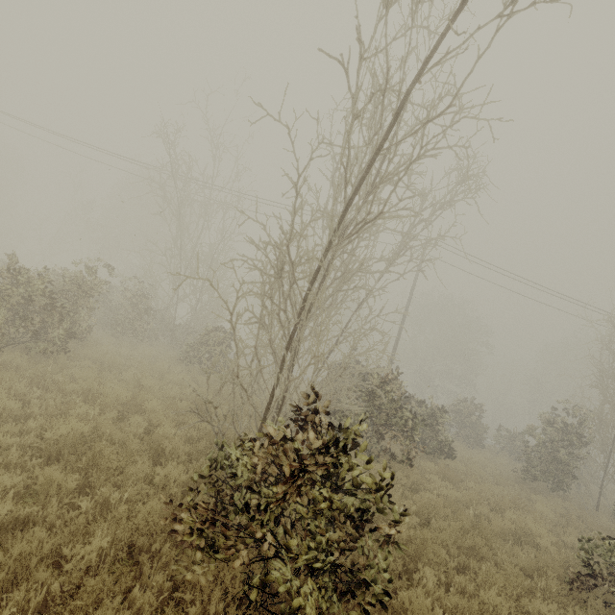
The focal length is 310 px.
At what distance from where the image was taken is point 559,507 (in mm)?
11625

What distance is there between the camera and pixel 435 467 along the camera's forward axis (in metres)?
11.2

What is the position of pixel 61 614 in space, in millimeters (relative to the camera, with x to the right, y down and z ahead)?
(-2270, 2828, 2832)

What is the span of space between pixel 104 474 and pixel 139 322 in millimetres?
13288

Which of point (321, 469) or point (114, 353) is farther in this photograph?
point (114, 353)

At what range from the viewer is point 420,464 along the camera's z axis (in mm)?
12086

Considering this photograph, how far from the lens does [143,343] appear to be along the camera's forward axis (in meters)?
18.0

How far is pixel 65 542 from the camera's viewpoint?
3600mm

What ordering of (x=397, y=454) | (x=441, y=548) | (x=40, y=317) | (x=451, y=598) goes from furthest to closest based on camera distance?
(x=397, y=454)
(x=40, y=317)
(x=441, y=548)
(x=451, y=598)

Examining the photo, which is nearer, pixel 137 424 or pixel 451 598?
pixel 451 598

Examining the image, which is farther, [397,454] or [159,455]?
[397,454]

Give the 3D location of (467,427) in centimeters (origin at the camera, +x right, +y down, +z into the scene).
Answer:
(1136, 849, 2183)

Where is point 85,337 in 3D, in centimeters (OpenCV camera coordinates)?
(-898, 122, 1241)

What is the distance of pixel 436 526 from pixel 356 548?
14.8 feet

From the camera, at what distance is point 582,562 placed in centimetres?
606

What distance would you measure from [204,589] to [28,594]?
1.64 meters

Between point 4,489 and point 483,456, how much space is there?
2095 cm

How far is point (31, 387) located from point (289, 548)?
827 centimetres

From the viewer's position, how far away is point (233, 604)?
3.17 metres

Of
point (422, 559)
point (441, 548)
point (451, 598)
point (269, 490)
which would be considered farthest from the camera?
point (441, 548)
